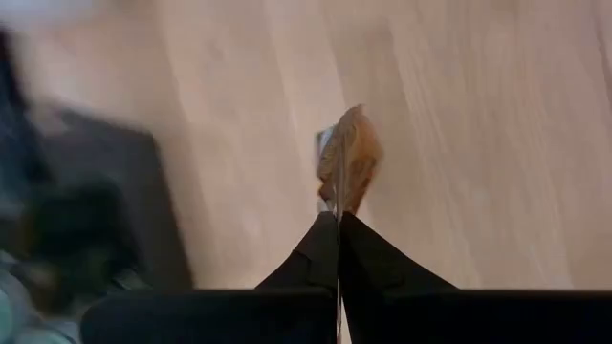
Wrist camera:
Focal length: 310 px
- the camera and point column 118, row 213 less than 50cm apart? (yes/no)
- yes
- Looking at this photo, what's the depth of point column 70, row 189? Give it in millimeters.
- around 249mm
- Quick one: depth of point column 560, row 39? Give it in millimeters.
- around 224mm
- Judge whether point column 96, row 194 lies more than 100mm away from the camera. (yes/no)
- yes
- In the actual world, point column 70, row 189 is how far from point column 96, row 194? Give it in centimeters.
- around 2.3cm
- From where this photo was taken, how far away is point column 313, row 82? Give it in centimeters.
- around 25.3cm
